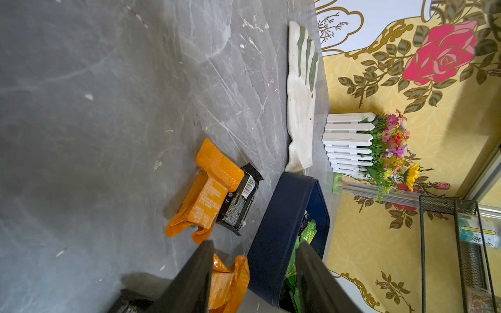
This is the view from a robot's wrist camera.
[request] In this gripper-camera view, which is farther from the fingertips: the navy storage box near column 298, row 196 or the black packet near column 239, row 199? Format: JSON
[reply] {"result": "navy storage box"}
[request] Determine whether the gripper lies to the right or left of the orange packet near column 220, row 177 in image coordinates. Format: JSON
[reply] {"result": "right"}
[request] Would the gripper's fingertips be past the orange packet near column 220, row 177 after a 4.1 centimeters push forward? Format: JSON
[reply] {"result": false}
